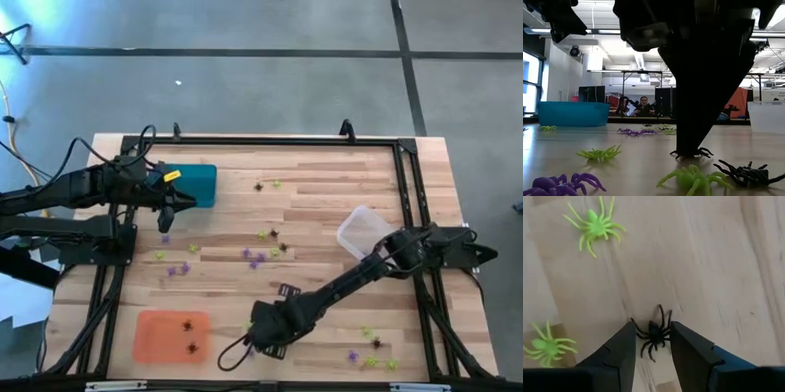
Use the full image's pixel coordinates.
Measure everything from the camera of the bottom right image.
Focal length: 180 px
which direction should the robot hand go, and how much, to face the black spider at (653, 333) straight on left by 0.002 m / down by 0.005 m
